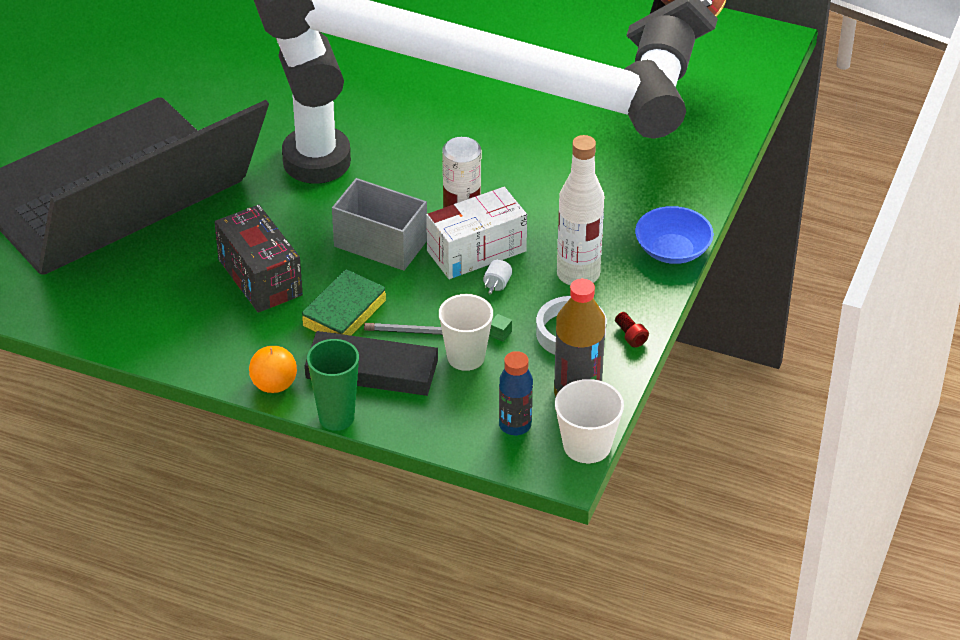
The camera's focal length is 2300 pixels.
I want to know how far the can located at (461, 170) is from the camera. [m] Tell me briefly.
About 3.14 metres.

Quick one: depth of the bottle located at (580, 217)? [m] Answer in a sentence.
I'd estimate 3.05 metres.

How far back from the lens is pixel (688, 293)? [m] Answer in a sentence.
It's about 3.13 metres away.

Check whether the laptop located at (124, 187) lies at a greater depth than pixel (281, 620). (Y/N)
N.

what is distance of the box located at (476, 232) to the camera
[m] Tell me briefly.
Roughly 3.11 metres.

What's the depth of pixel (400, 13) in this frame? [m] Tell me briefly.
About 3.10 metres.

How far would I have to move to get from the can located at (461, 170) to the bottle located at (580, 217) in a straight line? [m] Tell me briefly.
Roughly 0.19 metres in a straight line.

Give me the depth of pixel (569, 332). [m] Tell me briefly.
About 2.89 metres.

